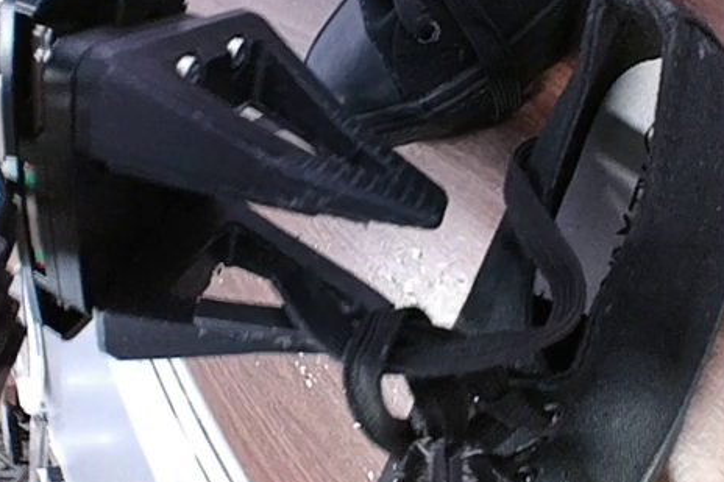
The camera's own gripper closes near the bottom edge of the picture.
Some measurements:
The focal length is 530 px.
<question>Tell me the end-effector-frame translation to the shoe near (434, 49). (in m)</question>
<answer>left: 0.003 / up: 0.056 / forward: 0.120</answer>
